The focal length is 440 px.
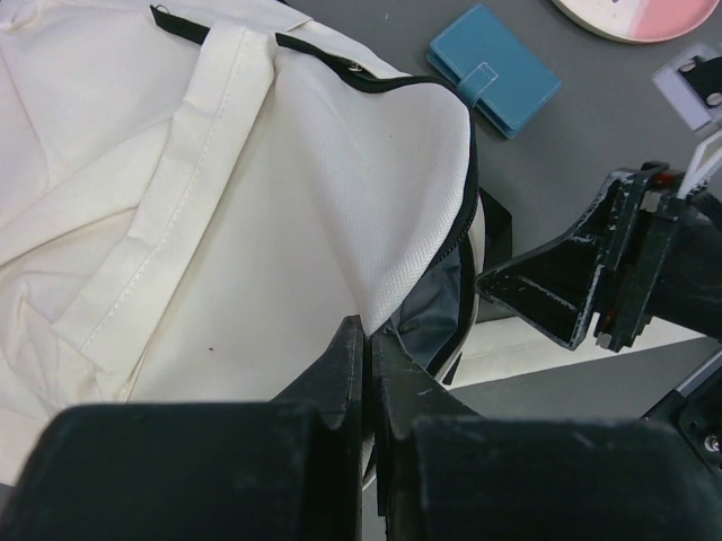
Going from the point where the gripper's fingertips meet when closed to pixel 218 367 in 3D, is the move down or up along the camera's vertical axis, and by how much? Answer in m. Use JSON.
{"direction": "down", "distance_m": 0.040}

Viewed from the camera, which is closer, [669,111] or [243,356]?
[243,356]

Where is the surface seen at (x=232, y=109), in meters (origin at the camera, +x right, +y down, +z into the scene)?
(-0.079, -0.096, 0.259)

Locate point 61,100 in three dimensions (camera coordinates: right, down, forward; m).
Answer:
(-0.192, -0.107, 0.274)

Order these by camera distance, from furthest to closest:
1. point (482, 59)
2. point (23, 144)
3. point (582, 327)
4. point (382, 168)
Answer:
point (482, 59) > point (23, 144) > point (582, 327) > point (382, 168)

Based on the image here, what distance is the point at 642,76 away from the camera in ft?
1.354

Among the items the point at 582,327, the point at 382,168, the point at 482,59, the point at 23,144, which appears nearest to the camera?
the point at 382,168

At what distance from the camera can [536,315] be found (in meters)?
0.266

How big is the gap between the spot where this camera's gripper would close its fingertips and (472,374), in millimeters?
234

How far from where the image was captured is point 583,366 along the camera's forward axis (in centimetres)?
37.1

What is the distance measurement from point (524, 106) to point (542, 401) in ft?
0.812

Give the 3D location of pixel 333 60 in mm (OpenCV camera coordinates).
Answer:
(-18, -115, 238)

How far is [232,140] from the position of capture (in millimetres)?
263

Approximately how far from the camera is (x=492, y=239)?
1.226ft

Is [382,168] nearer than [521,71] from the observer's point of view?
Yes

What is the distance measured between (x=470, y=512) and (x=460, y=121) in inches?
5.49

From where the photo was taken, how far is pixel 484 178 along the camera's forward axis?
1.252 feet

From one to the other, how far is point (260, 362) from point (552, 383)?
245 millimetres

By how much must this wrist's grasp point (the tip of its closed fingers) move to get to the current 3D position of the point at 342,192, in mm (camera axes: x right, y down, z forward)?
(-10, -50, 20)

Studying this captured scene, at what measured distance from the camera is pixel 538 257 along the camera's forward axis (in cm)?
25.7

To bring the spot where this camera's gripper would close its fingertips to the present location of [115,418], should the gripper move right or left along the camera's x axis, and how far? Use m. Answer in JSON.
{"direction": "left", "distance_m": 0.020}

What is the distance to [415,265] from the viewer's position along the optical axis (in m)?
0.129

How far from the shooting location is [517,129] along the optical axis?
0.366 meters

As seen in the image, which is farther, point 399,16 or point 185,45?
point 399,16

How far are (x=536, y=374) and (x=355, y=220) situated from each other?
274 millimetres

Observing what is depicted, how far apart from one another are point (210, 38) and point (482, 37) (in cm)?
23.5

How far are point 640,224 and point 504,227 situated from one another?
0.163 metres
